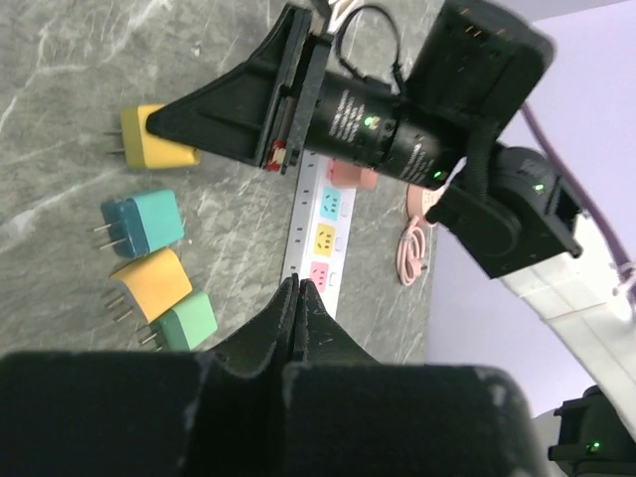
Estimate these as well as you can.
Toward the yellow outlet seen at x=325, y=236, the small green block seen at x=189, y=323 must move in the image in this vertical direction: up.
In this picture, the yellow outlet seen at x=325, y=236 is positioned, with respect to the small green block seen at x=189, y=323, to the right.
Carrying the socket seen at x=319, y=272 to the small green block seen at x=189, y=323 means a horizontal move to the left in the frame.
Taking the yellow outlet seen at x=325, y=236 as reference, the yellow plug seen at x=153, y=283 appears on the left side in the photo.
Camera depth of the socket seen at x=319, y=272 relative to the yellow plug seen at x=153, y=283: farther.
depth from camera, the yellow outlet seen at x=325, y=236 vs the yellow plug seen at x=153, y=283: farther
